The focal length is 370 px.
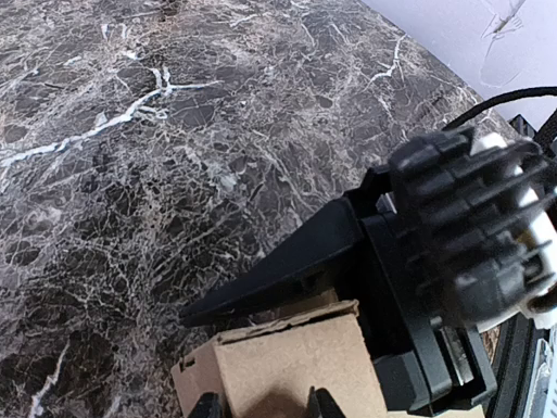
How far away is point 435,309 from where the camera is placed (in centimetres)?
12.1

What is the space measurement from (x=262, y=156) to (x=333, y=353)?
17.3 cm

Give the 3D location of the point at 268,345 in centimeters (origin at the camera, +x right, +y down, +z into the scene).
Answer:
(-0.2, 3.9, 10.1)

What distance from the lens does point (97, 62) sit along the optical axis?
246 mm

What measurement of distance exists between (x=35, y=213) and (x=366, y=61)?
0.363 metres

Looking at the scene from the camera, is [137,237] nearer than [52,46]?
Yes

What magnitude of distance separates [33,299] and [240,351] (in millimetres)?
127

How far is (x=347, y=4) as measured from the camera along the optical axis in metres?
0.469

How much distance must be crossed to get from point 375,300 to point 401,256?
0.019 meters

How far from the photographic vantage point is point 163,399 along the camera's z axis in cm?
15.8

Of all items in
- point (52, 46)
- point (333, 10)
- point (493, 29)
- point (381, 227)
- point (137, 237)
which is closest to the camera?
point (381, 227)

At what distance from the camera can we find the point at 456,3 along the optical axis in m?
0.485

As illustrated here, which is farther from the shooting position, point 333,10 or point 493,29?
point 493,29

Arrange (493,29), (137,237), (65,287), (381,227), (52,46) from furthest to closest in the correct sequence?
1. (493,29)
2. (52,46)
3. (137,237)
4. (65,287)
5. (381,227)

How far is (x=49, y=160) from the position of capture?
0.637ft

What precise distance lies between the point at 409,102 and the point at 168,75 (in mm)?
258

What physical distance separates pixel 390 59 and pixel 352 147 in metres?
0.195

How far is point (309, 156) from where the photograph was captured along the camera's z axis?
27.7cm

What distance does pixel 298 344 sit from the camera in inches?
4.14

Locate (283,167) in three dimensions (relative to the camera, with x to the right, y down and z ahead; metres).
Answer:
(0.004, -0.029, 0.262)

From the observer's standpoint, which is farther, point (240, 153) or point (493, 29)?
point (493, 29)

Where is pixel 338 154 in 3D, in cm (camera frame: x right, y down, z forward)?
(4.7, -4.3, 29.0)

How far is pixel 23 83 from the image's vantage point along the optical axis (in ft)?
0.695
